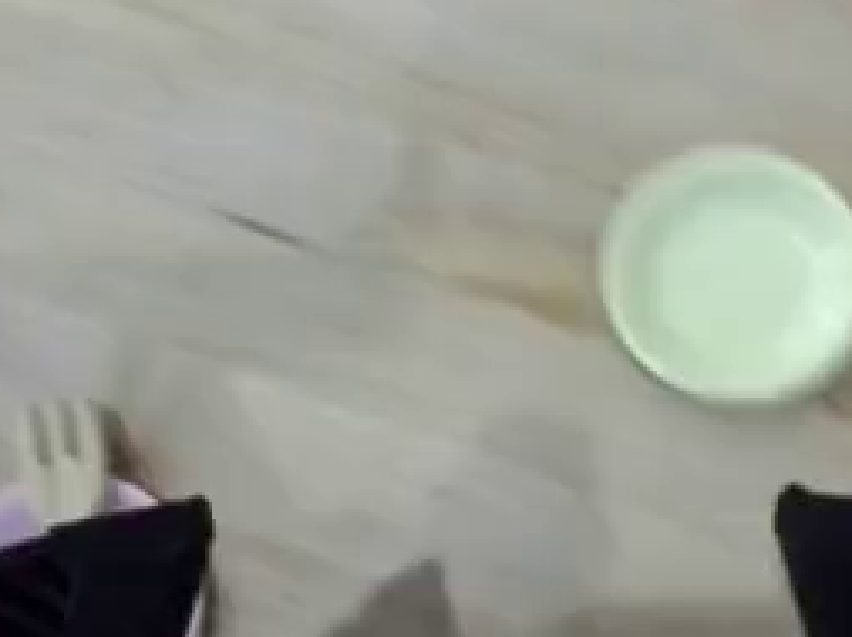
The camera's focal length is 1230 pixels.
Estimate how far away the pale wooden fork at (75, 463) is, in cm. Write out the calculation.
Actual size ≈ 2.8 cm
Opposite edges: (18, 463), (112, 463)
Apparent size = 112 − 18 = 94 px
Depth = focal length × actual size / apparent size = 1230 × 2.8 / 94 = 36.6 cm
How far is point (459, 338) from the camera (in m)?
0.38
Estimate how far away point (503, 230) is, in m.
0.39
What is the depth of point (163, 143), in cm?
39.7
